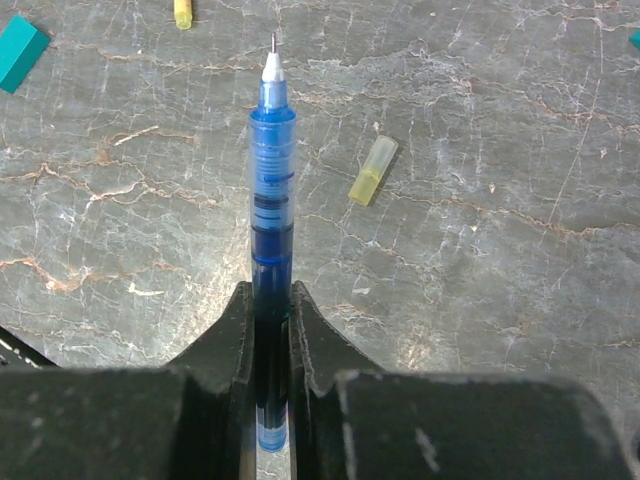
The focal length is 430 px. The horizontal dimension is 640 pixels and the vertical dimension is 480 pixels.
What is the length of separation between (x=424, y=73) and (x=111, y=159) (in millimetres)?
205

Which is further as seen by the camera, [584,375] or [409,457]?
[584,375]

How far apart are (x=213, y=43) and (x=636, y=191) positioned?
0.841ft

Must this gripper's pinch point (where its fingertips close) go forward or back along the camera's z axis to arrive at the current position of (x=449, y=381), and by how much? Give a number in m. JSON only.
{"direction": "back", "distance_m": 0.113}

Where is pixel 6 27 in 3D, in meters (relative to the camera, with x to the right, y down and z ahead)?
(-0.234, -0.159, 0.300)

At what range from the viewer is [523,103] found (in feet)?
0.814

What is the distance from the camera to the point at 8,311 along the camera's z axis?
0.901 feet

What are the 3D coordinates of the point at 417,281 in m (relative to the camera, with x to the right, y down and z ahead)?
(0.053, 0.023, 0.245)

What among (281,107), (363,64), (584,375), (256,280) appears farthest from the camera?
(363,64)

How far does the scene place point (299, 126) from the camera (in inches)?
10.34

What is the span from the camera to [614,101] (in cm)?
24.3

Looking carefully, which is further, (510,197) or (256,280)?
(510,197)

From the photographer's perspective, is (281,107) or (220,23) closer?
(281,107)

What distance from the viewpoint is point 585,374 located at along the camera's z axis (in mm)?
230

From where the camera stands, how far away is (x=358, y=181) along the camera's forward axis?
0.811 ft

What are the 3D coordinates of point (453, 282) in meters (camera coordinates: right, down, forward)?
(0.072, 0.023, 0.242)

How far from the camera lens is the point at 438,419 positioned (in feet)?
0.110

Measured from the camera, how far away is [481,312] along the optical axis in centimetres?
23.9

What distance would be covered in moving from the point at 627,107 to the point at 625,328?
0.115m

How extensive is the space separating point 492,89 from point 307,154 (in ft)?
0.358

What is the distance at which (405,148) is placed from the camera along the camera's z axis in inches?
9.98

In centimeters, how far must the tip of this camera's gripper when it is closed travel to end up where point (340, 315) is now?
10.5

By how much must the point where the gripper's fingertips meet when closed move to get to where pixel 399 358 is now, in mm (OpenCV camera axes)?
(59, 48, 93)

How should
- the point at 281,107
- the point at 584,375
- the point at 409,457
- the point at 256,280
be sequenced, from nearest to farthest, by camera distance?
the point at 409,457
the point at 281,107
the point at 256,280
the point at 584,375

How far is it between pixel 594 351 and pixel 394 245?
112 millimetres

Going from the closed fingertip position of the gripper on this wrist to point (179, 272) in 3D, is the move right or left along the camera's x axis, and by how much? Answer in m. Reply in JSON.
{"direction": "left", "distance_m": 0.072}

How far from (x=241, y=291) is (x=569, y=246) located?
0.188 metres
